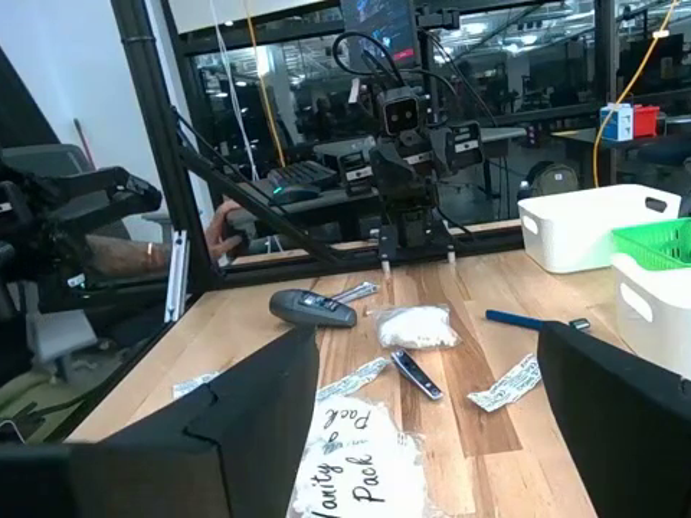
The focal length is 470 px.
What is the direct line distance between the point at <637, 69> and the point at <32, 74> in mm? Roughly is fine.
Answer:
Just about 3900 millimetres.
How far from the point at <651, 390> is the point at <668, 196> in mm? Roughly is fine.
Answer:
The distance is about 697 millimetres.
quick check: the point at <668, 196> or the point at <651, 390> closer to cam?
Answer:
The point at <651, 390> is in front.
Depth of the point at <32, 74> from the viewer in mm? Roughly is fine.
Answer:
2964 millimetres or so.
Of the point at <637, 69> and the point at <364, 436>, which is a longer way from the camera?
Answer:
The point at <637, 69>, I'd say.
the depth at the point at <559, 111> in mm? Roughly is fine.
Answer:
Estimated at 3206 millimetres.
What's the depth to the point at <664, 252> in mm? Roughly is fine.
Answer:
Estimated at 579 millimetres.
